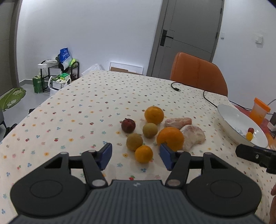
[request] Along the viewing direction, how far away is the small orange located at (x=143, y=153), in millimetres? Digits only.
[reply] 168
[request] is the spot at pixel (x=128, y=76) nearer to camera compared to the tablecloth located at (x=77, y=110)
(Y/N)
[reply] N
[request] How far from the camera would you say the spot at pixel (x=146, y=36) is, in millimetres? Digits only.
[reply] 1450
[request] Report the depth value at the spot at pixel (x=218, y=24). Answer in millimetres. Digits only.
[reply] 1208
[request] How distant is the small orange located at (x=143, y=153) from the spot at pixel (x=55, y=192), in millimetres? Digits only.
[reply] 134
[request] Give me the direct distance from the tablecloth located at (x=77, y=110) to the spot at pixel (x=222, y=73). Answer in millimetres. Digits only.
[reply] 1644
